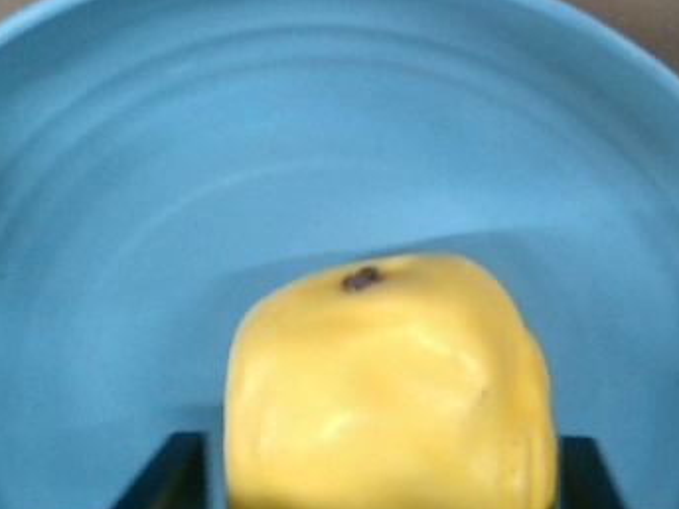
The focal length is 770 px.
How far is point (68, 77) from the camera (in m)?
0.139
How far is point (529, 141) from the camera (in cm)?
14.6
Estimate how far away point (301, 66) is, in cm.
14.2
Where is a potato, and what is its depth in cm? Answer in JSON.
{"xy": [389, 452], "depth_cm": 11.5}
